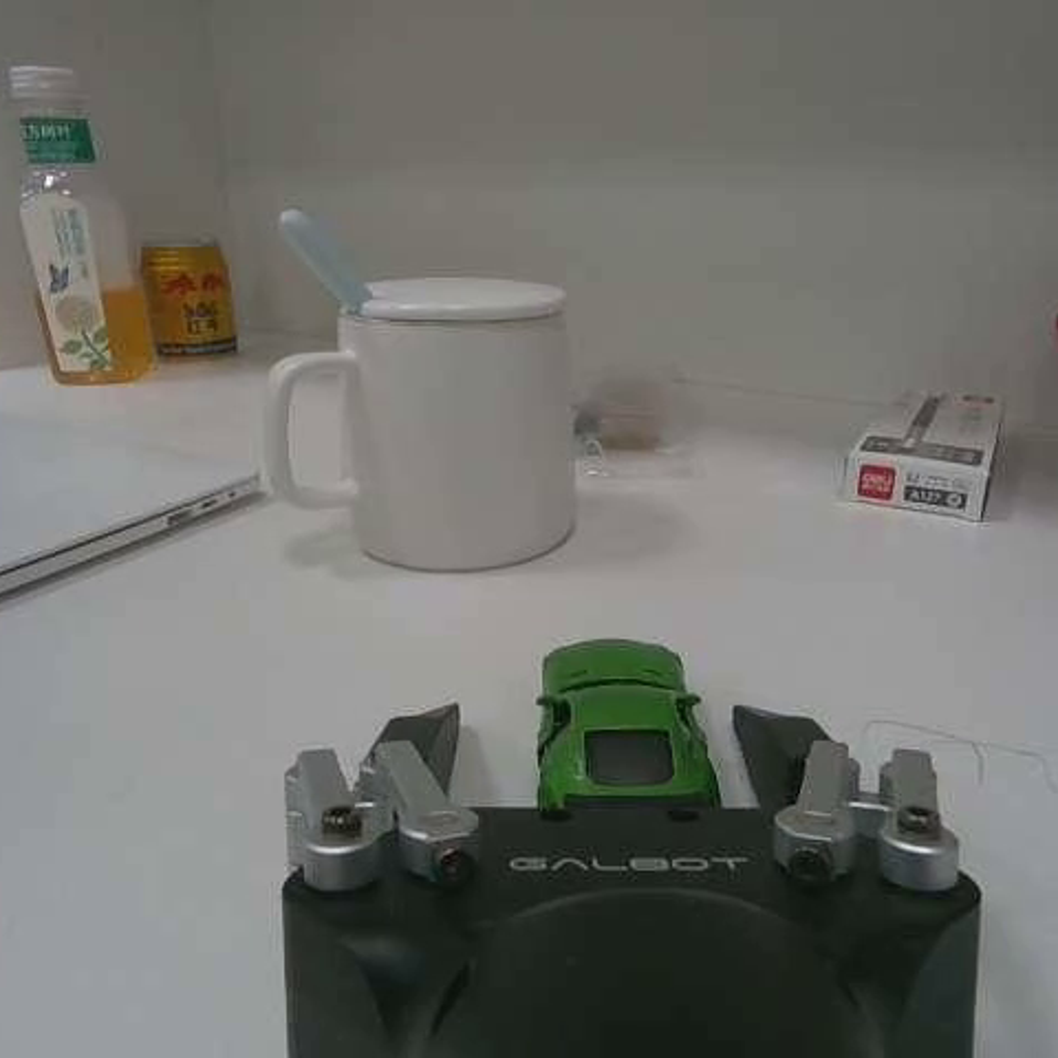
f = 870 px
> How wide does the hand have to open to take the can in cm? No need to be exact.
6 cm
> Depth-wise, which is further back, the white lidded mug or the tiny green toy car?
the white lidded mug
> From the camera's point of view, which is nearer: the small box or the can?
the small box
